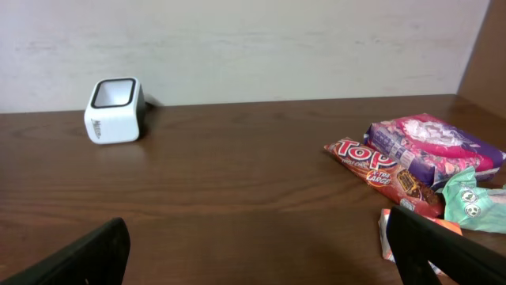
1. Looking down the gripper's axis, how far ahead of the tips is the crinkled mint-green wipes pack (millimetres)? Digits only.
146
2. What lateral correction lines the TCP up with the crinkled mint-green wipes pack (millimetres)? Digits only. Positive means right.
+239
